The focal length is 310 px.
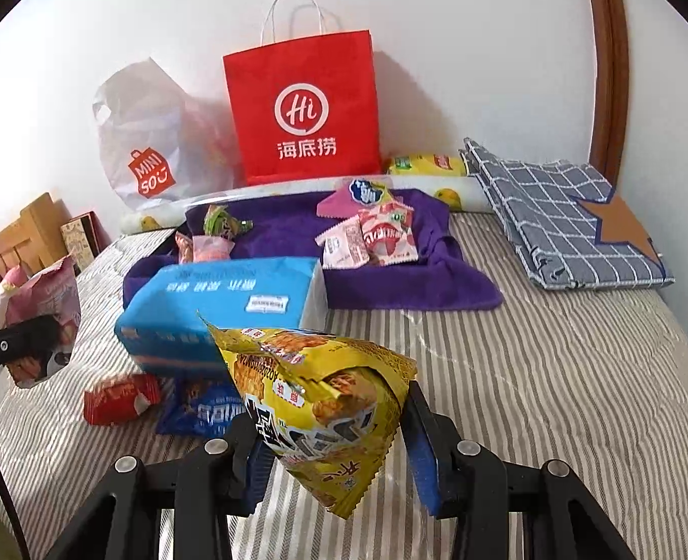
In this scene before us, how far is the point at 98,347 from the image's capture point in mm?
253

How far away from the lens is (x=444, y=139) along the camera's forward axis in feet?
1.704

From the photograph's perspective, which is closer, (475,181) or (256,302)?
(256,302)

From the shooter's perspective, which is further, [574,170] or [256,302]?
[574,170]

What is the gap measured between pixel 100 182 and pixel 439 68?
2.758ft

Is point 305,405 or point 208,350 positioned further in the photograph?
point 208,350

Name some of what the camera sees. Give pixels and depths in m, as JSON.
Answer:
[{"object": "red paper bag", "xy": [304, 112], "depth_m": 0.420}, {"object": "yellow snack bag", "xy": [322, 395], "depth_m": 0.071}, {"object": "grey checked pillow", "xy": [569, 218], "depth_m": 0.337}, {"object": "red packet", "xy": [119, 405], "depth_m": 0.169}, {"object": "white plastic bag", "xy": [150, 142], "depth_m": 0.407}, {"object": "blue packet", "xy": [205, 413], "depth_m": 0.173}]

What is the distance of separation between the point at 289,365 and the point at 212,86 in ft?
2.036

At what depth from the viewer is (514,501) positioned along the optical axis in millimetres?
56

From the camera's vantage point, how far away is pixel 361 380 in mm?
80

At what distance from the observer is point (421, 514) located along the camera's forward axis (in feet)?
0.414

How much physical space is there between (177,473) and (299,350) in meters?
0.050

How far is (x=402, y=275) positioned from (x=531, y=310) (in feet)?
0.420

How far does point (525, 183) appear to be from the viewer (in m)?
0.398

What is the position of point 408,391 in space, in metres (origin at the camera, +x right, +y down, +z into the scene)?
(0.022, 0.038, 0.101)

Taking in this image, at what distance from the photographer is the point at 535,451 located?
0.470 ft

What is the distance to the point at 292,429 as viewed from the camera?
6.9cm

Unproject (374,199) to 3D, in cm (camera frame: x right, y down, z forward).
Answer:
(3.4, -9.1, 34.3)
